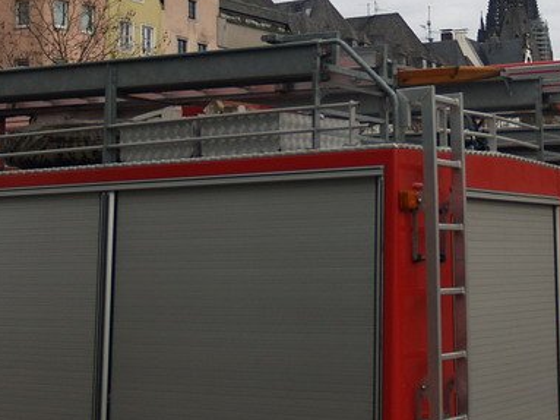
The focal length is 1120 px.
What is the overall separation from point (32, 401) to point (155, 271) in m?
0.98

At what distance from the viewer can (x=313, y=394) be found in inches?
187

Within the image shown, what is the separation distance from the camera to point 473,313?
5.22m

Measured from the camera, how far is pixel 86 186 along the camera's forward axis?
5.64 metres

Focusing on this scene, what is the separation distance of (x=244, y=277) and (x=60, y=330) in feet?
3.75

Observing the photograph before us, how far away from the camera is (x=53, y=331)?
5.66m

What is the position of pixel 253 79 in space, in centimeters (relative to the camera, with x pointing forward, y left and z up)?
(546, 12, 63)

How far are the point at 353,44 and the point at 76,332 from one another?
195 centimetres

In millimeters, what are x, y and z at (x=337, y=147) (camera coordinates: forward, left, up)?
(5265, -269, 294)

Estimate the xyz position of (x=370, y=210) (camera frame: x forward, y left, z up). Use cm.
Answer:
(474, -39, 0)

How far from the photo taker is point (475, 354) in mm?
5229

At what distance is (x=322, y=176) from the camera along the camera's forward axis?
15.9ft

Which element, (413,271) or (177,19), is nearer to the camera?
(413,271)

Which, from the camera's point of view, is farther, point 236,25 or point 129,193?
point 236,25

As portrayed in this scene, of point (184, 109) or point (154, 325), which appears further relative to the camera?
point (184, 109)

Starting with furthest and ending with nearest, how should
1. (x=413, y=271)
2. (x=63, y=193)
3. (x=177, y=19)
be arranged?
(x=177, y=19), (x=63, y=193), (x=413, y=271)

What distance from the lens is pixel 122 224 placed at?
5.51 metres

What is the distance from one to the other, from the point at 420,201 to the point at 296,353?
847 mm

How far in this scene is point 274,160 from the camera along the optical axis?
5.00 m

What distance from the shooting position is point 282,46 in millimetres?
5366

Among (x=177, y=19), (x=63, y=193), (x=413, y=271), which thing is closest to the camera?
(x=413, y=271)

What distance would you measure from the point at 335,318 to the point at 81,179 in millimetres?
1653

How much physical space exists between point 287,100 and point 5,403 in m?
2.22
